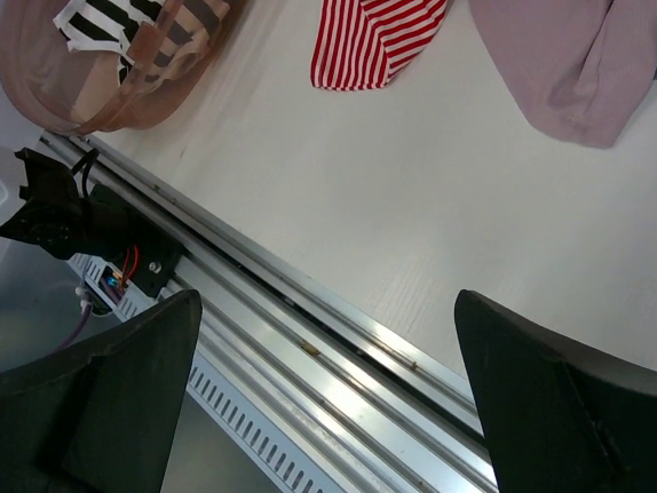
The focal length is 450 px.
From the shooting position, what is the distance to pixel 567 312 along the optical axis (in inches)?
12.02

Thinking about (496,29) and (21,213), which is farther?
(21,213)

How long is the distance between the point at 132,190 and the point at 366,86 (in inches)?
13.40

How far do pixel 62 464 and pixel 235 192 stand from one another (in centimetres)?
42.3

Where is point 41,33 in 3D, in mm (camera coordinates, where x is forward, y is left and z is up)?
(623, 403, 299)

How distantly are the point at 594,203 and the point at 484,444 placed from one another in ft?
0.615

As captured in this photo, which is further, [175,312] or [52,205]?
[52,205]

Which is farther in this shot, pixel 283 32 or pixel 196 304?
pixel 283 32

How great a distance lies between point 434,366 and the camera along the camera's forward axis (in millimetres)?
343

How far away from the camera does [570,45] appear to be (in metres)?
0.320

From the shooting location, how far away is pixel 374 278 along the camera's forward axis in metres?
0.382

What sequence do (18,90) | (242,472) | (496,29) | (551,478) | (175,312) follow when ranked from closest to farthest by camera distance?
(551,478), (175,312), (496,29), (242,472), (18,90)

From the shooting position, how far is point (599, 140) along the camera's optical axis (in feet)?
1.025

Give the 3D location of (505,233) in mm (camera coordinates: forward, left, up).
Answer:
(336, -133, 10)

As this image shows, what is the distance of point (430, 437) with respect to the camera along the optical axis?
334 millimetres

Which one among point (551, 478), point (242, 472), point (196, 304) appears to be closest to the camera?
point (551, 478)

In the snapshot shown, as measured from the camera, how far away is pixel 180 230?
51.5cm

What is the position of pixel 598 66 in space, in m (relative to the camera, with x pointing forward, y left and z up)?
(0.308, -0.189, 0.126)

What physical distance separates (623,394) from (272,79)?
481 millimetres

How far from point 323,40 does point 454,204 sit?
21.5 cm

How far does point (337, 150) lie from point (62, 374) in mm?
370

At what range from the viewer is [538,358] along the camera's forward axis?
9.0cm

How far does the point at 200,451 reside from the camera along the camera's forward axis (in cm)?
43.7
